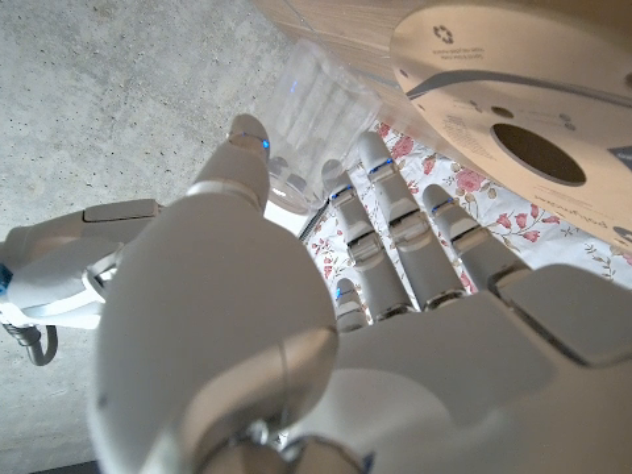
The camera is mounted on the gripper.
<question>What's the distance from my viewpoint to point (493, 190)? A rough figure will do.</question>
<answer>The distance between the lens and point (493, 190) is 22 inches.</answer>
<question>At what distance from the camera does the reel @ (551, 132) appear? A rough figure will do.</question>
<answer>The camera is separated from the reel @ (551, 132) by 5 inches.</answer>
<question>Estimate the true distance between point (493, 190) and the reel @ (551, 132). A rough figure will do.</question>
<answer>Measured in 3D, the distance from point (493, 190) to the reel @ (551, 132) is 20 inches.</answer>
